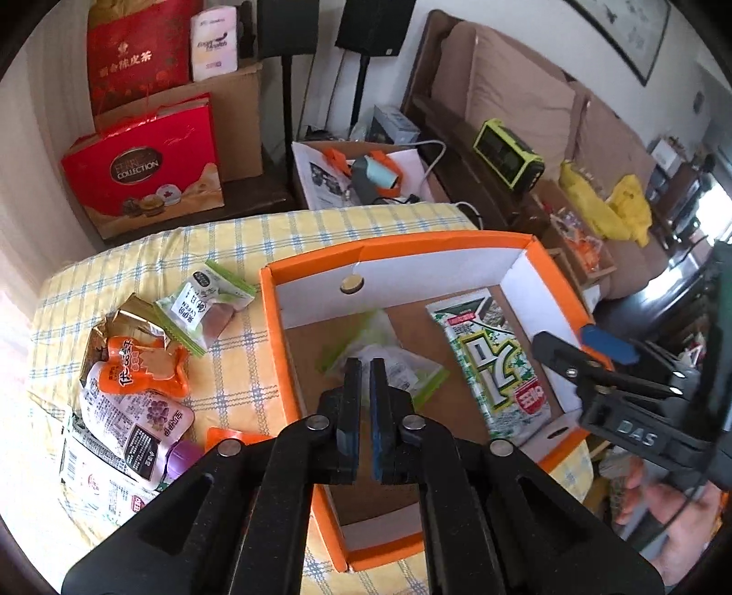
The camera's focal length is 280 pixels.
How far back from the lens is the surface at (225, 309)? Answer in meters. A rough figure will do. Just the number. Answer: 0.21
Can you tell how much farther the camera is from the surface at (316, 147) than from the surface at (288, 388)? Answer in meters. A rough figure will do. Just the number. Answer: 0.48
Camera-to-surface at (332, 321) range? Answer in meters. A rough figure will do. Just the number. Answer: 0.23
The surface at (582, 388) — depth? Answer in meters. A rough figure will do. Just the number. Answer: 0.10
